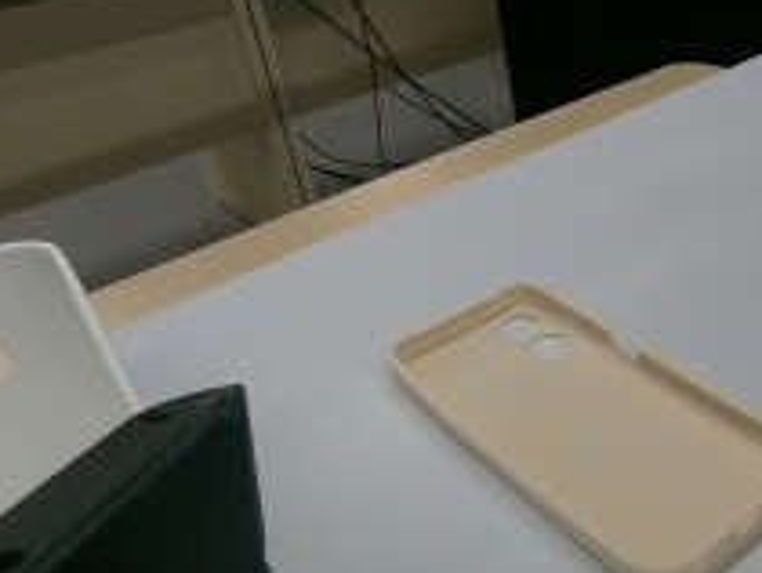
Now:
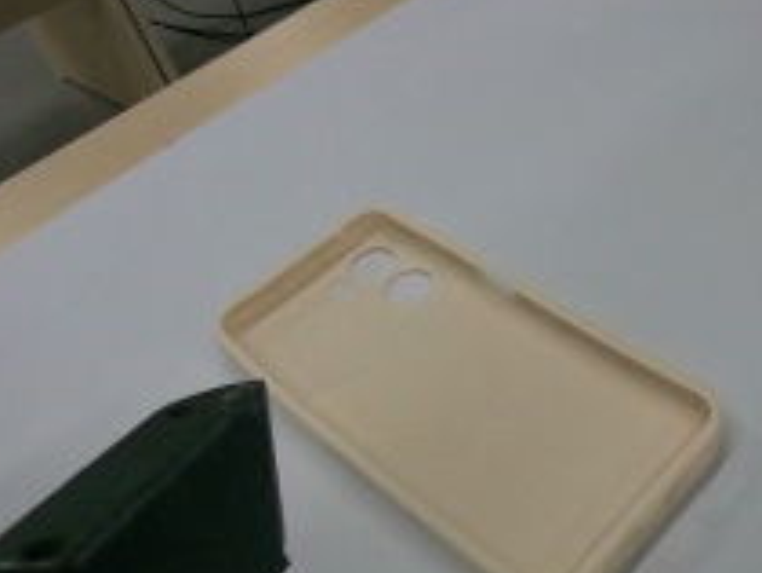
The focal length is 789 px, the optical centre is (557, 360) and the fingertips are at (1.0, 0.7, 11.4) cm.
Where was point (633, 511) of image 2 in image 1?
[731, 520]
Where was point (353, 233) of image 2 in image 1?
[504, 301]
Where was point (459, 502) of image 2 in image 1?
[581, 502]
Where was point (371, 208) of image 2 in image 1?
[522, 282]
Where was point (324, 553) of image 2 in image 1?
[462, 530]
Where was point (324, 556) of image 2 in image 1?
[462, 532]
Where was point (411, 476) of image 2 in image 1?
[542, 481]
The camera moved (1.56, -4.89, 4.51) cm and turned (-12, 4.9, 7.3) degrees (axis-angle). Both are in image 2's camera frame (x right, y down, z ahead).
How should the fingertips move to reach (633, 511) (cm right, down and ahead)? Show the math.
In image 1: (731, 520)
Lens distortion: small
With the camera's turn undone = (731, 520) rotated by (12, -4.9, -7.3) degrees = (667, 334)
Disparity in y = 334 - 511 = -177 px
Pixels from centre = 334 - 360 = -26 px
Depth = (focal length × move down - pixels from centre × move ahead) / disparity = (789 × (-4.89) - (-26) × 4.51) / (-177) = (-3858.21 - (-117.26)) / (-177) = -3740.95 / (-177) = 21.1 cm
Right of the camera = (x - centre x) × depth / focal length = (633 - 557) × 21.1 / 789 = 2.0 cm
Down from the camera = (y - centre y) × depth / focal length = (511 - 360) × 21.1 / 789 = 4.0 cm
From the fingertips = (right, down, depth) - fingertips = (2.0, 4.0, 21.1) - (1.0, 0.7, 11.4) = (1.0, 3.3, 9.7) cm
Between the fingers? no
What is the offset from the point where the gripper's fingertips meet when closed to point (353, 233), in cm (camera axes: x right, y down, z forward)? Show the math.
In image 1: (504, 301)
Lens distortion: small
With the camera's turn undone = (504, 301) rotated by (12, -4.9, -7.3) degrees = (414, 141)
Disparity in y = 141 - 233 = -92 px
Pixels from centre = 141 - 360 = -219 px
Depth = (focal length × move down - pixels from centre × move ahead) / disparity = (789 × (-4.89) - (-219) × 4.51) / (-92) = (-3858.21 - (-987.69)) / (-92) = -2870.52 / (-92) = 31.2 cm
Right of the camera = (x - centre x) × depth / focal length = (353 - 557) × 31.2 / 789 = -8.1 cm
Down from the camera = (y - centre y) × depth / focal length = (233 - 360) × 31.2 / 789 = -5.0 cm
From the fingertips = (right, down, depth) - fingertips = (-8.1, -5.0, 31.2) - (1.0, 0.7, 11.4) = (-9.1, -5.7, 19.8) cm
Between the fingers? no
